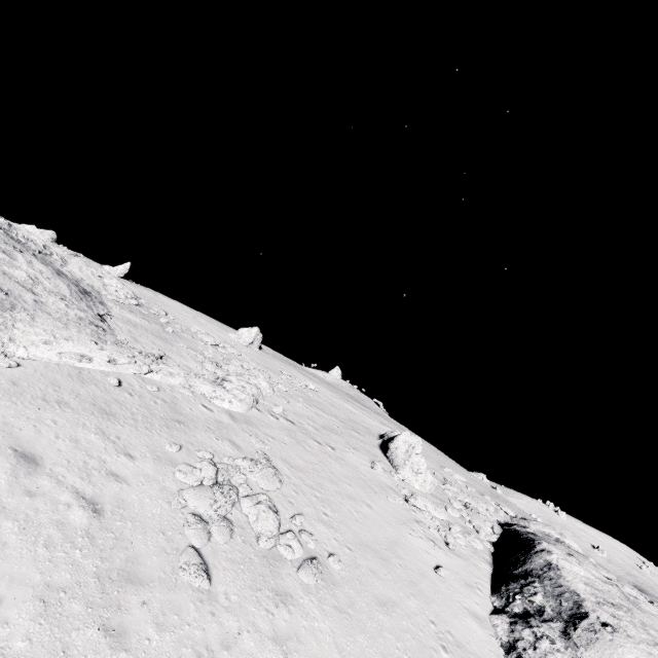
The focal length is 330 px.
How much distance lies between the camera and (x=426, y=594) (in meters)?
12.3

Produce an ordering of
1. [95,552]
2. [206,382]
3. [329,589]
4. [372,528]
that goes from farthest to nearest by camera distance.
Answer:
1. [206,382]
2. [372,528]
3. [329,589]
4. [95,552]

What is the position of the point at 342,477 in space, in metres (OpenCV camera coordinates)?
(0.73, 7.80, 17.28)

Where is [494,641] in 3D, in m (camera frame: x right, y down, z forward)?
(5.99, 11.33, 11.95)

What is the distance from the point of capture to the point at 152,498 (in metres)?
9.78

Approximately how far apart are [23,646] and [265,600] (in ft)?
16.6

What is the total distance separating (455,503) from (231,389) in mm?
16159

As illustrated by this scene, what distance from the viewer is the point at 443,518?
60.3 feet

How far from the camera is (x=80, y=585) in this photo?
688cm

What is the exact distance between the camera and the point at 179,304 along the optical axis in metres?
44.3

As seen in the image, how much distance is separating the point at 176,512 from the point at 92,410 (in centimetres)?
522

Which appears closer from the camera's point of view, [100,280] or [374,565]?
[374,565]

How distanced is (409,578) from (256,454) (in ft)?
25.6

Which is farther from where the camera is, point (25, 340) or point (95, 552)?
point (25, 340)

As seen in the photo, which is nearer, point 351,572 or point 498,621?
point 351,572

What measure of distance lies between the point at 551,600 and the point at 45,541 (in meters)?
17.4

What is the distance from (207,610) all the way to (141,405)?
859 cm

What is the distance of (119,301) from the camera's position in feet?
87.7

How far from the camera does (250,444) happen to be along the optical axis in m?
15.5

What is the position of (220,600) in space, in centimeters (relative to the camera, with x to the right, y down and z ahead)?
(-268, 671, 812)

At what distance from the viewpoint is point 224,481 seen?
1191cm

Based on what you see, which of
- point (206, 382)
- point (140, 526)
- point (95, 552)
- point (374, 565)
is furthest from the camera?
point (206, 382)

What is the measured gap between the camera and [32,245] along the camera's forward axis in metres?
23.5
